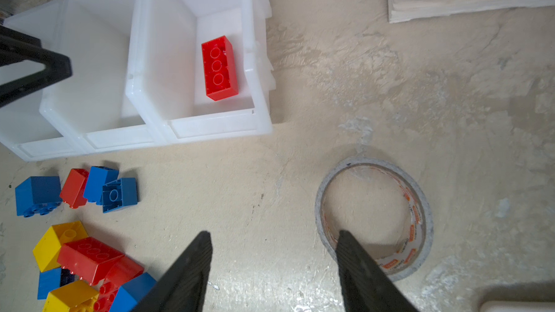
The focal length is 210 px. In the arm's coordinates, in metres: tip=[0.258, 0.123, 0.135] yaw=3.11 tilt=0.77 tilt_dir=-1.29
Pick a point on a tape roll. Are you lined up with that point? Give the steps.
Tape roll: at (419, 210)
Going straight down, the gripper lands at: (308, 212)
Gap right in the picture ~ 0.093 m
Gap up in the picture ~ 0.005 m
Picture right, in the arm's axes = (cos(yaw), sin(yaw)) = (cos(3.11), sin(3.11)) = (-1.000, 0.032)
Picture up, in the arm's axes = (-sin(yaw), cos(yaw)) = (-0.032, -1.000)
Move = gap right * picture right + gap up * picture up = 0.093 * (-1.000, 0.032) + 0.005 * (-0.032, -1.000) = (-0.093, -0.002) m
New position = tip + move = (0.258, 0.123) + (-0.093, -0.002) = (0.165, 0.121) m
Distance to move = sqrt((-0.093)**2 + (-0.002)**2) = 0.093 m
Lined up (within 0.02 m)? 0.093 >= 0.02, so no
